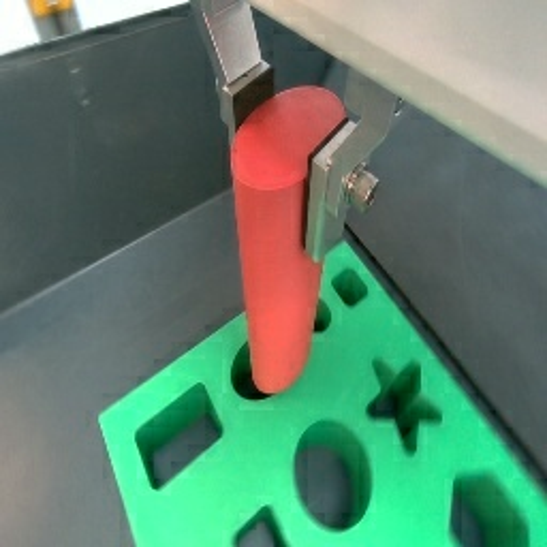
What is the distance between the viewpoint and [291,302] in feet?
0.525

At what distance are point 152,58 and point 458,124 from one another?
0.984 ft

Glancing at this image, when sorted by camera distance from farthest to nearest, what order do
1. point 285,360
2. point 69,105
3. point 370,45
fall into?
point 69,105, point 285,360, point 370,45

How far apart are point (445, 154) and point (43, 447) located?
0.407 m

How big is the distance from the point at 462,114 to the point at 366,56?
0.077 ft

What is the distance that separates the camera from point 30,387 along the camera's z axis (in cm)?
28.4

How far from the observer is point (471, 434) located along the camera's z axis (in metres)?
0.241

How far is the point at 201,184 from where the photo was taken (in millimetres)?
386

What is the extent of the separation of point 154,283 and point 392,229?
254mm

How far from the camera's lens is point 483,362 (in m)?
0.305

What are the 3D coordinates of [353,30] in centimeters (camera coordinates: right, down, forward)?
(2.0, -4.2, 7.6)

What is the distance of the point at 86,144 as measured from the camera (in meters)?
0.297

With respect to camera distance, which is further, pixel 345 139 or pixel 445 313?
pixel 445 313

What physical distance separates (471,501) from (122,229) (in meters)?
0.362

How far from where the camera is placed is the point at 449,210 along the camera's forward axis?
0.324 metres

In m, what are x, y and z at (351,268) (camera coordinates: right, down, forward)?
(0.077, -0.004, 0.304)

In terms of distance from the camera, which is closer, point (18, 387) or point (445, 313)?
point (18, 387)

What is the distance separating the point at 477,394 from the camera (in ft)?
1.012

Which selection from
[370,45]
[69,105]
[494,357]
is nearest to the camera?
[370,45]

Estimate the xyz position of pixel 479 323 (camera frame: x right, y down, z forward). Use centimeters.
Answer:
(19.7, 3.5, 30.7)

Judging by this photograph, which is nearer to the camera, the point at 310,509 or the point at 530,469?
the point at 310,509

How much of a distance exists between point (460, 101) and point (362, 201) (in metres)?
0.046

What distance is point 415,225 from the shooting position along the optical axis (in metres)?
0.343
